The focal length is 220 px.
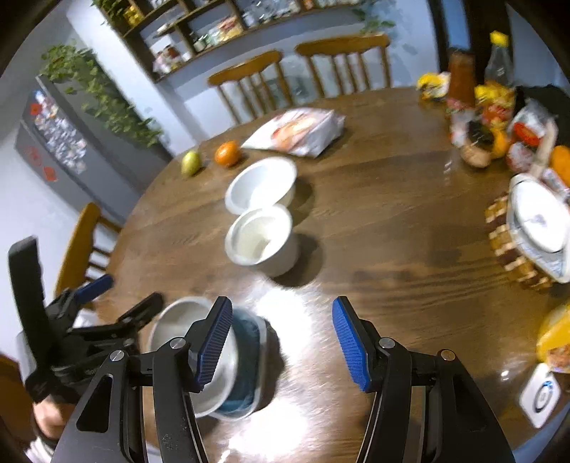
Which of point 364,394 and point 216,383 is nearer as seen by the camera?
point 364,394

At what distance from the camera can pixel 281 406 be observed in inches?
7.99

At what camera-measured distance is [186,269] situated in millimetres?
367

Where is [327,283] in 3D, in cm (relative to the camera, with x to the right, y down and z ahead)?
(5.5, 4.9, 26.5)

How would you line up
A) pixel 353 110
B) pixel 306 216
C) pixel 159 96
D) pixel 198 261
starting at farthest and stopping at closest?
pixel 159 96 → pixel 353 110 → pixel 198 261 → pixel 306 216

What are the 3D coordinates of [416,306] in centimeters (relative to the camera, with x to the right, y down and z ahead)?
(15.1, 7.1, 20.9)

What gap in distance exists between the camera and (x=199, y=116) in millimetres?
1308

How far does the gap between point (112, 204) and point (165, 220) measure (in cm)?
117.3

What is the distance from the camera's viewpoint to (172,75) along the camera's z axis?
0.995 metres

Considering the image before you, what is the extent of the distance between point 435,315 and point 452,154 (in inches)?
11.58

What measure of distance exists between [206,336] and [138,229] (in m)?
0.583

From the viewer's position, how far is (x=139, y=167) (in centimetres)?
114.5

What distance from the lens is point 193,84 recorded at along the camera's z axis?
108.1 centimetres

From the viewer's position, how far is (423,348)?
182mm

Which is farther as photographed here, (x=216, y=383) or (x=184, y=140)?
(x=184, y=140)

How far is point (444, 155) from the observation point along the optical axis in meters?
0.291

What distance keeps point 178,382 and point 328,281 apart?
0.228 metres
